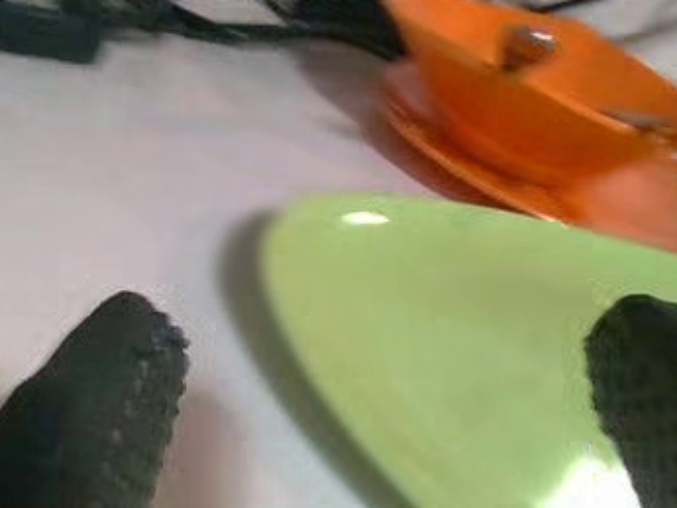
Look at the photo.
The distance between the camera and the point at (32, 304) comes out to 20.9 centimetres.
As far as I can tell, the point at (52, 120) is 30.5 centimetres from the camera.
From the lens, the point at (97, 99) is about 33.5 centimetres away.
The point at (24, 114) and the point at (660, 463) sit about 27.7 centimetres from each other.
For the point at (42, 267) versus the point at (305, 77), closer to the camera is the point at (42, 267).
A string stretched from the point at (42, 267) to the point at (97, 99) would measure 13.3 centimetres.
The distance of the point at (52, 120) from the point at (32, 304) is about 11.9 centimetres.
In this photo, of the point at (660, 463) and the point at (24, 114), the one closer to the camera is the point at (660, 463).
